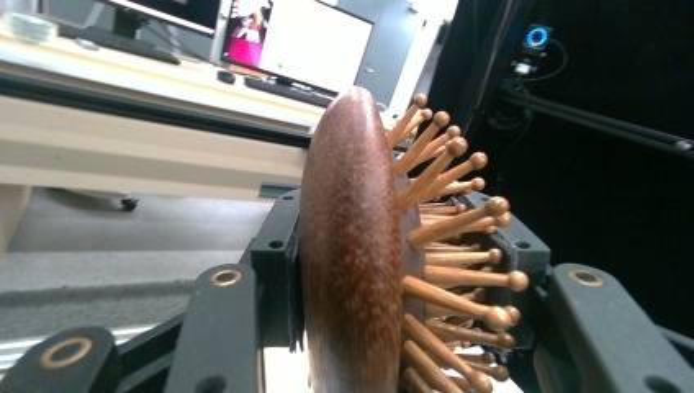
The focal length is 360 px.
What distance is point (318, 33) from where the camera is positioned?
1.545 m

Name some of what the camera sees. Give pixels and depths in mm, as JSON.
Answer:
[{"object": "hairbrush", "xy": [352, 262], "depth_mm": 65}]

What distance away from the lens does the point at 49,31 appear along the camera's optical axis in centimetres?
92.2

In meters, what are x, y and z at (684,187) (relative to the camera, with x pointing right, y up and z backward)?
(0.852, 0.023, -0.891)

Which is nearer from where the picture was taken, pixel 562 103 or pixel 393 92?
pixel 562 103

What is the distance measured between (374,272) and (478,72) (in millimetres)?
1329

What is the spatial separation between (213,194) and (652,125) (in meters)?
1.407

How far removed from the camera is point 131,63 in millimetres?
1079

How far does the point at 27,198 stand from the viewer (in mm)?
1436

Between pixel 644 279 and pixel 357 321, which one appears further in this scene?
pixel 644 279

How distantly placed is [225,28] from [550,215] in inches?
55.60

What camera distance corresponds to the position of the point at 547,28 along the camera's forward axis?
1.203 meters

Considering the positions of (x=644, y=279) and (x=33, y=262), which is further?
(x=33, y=262)

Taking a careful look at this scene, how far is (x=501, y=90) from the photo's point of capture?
4.174ft

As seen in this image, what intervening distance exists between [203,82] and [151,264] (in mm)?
732

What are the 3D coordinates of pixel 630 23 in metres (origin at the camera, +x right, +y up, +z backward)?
(0.822, 0.501, -1.022)

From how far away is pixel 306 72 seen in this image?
63.08 inches

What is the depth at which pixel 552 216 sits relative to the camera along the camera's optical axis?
1202mm
